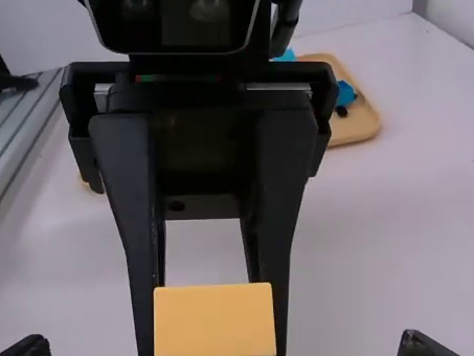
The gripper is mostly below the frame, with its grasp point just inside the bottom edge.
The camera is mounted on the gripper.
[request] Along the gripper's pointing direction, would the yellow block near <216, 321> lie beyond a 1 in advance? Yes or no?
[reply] No
